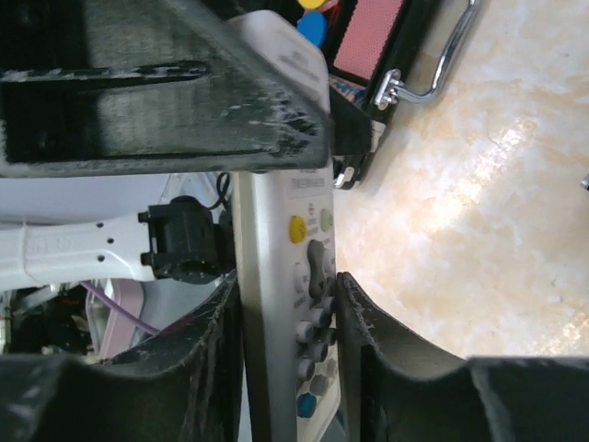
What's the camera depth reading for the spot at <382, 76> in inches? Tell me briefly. Somewhere near 13.5 inches.
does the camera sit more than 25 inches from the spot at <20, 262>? Nope.
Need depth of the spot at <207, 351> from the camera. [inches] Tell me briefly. Roughly 3.1 inches.
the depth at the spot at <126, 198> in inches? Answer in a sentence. The camera is 29.7 inches from the spot at <126, 198>.
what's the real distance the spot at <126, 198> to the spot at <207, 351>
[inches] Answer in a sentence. The distance is about 29.2 inches.
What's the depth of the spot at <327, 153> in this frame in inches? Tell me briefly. Roughly 3.6 inches from the viewpoint.
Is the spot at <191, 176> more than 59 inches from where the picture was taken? Nope.
